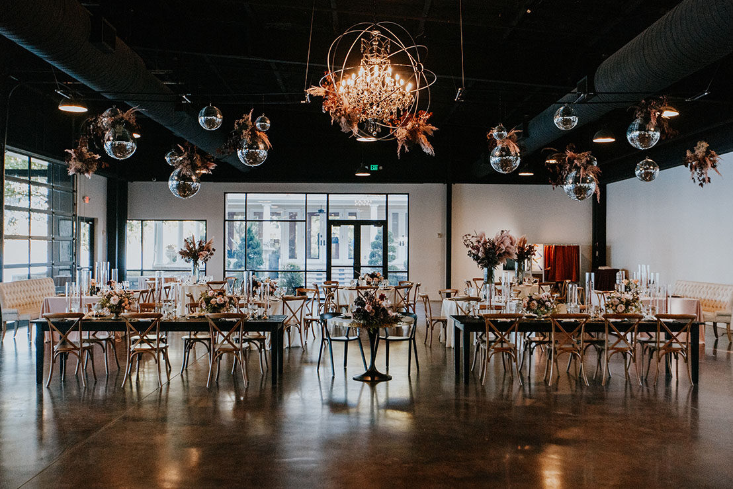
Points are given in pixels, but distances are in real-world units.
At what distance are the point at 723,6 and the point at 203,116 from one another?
5.81 metres

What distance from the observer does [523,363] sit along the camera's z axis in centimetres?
802

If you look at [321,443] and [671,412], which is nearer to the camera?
[321,443]

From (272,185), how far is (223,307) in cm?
1088

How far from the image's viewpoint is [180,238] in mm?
17734

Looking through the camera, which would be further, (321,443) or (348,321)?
(348,321)

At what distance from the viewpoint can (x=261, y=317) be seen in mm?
7402

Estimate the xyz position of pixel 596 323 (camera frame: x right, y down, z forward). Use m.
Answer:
(2.91, 1.00, 7.30)

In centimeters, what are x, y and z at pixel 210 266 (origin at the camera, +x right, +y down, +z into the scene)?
(-478, 67, 1767)

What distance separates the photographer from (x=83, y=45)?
626cm

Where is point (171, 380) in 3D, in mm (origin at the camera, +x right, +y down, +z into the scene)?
(-2461, 1715, 7250)

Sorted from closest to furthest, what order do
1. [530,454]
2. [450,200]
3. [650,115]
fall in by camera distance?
[530,454] → [650,115] → [450,200]

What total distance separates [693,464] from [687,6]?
13.7ft

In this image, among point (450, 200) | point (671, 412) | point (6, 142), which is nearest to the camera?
point (671, 412)

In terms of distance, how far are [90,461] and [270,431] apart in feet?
4.87

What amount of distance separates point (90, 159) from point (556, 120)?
8254 millimetres

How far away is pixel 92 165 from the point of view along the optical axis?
1082 cm

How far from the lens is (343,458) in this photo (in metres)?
4.56

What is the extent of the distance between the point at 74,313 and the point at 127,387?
109 cm

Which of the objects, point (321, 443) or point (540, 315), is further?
point (540, 315)

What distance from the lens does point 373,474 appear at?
13.9ft

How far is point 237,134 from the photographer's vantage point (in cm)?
793

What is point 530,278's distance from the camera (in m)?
13.4
